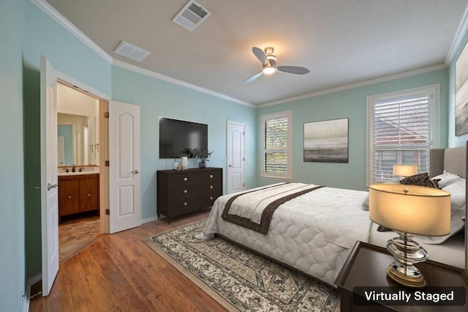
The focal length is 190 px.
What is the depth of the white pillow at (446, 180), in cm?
186.2
